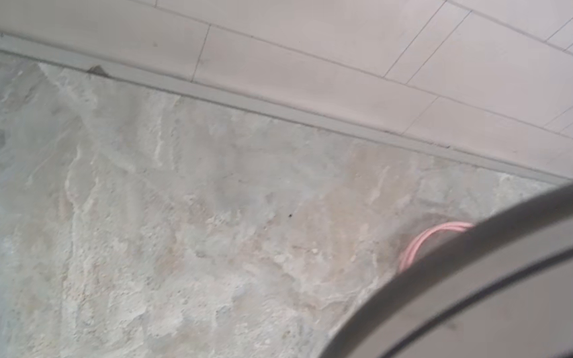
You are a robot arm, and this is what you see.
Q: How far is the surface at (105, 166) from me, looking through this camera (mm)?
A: 478 millimeters
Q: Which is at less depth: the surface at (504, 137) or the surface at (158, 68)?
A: the surface at (158, 68)
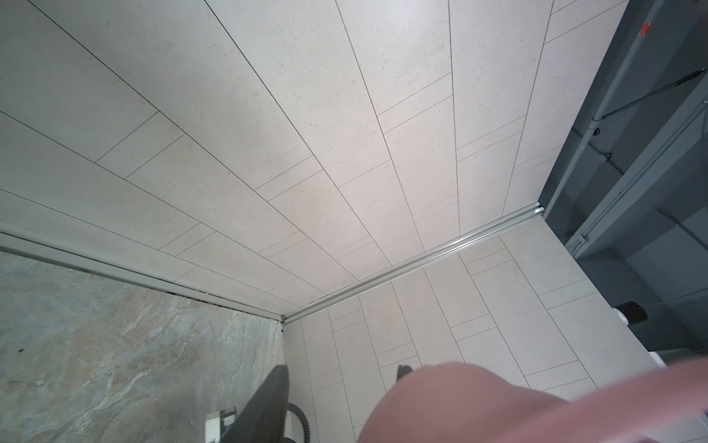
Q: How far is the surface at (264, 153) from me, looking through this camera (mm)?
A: 405 millimeters
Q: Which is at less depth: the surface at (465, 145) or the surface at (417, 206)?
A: the surface at (465, 145)
